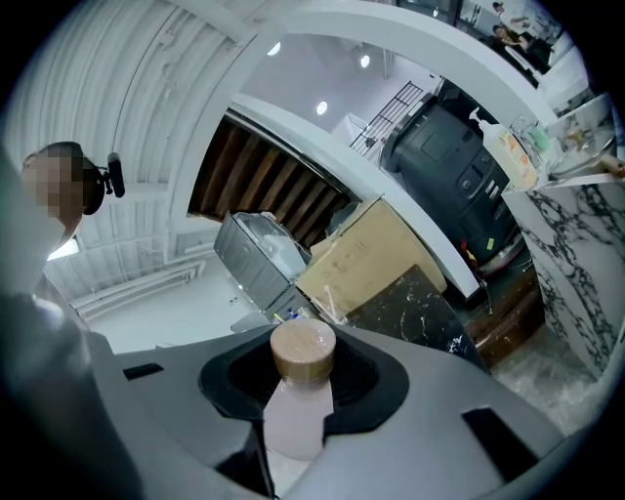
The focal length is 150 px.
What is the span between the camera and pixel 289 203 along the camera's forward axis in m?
2.148

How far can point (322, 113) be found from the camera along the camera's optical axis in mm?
4058

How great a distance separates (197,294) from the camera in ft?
7.185

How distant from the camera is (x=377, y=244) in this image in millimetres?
515

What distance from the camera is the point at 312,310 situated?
2.278 ft

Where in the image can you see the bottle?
(296,415)

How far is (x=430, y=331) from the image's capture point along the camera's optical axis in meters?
0.217

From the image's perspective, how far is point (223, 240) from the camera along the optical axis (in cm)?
127.3

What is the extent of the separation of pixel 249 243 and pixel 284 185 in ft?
3.743

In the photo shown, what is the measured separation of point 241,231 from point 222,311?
192.8cm

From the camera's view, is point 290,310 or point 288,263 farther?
point 288,263

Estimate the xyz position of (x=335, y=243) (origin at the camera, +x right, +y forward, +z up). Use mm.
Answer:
(94, 559, 29)

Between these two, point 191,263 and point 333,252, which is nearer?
point 333,252

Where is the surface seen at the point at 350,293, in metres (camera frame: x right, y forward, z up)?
(0.169, 0.613, -0.182)

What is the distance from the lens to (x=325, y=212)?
2539 mm

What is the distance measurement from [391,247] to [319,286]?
340 millimetres

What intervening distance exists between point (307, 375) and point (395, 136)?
1.010 meters

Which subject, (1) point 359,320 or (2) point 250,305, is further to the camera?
(2) point 250,305
